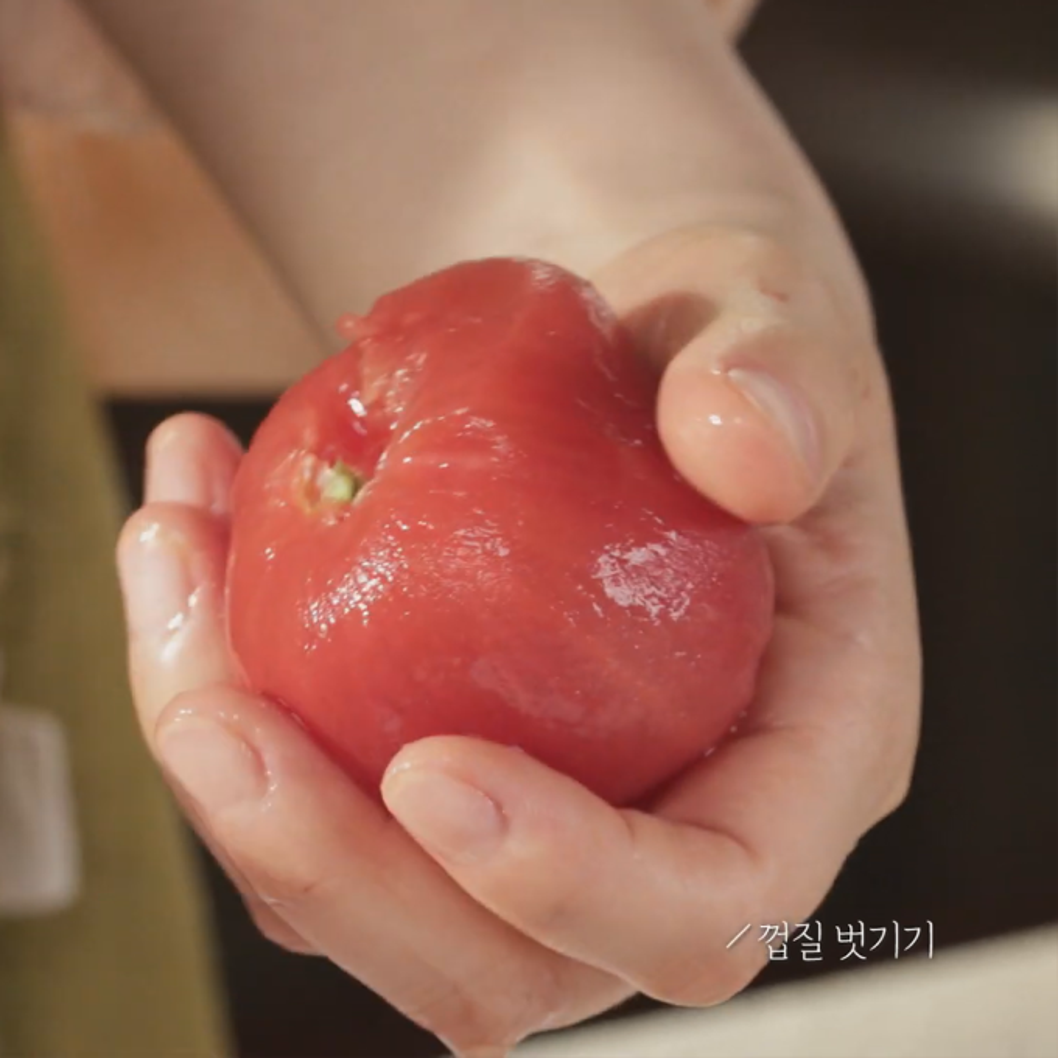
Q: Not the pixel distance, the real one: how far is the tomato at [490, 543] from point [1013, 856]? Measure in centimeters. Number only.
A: 14.7
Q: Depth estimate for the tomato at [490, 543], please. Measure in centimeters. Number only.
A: 24.2
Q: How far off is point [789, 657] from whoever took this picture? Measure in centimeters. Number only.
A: 28.5
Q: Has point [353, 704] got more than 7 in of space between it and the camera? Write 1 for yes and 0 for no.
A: 1
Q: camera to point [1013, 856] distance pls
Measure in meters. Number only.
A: 0.345
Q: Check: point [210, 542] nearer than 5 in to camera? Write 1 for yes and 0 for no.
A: 0
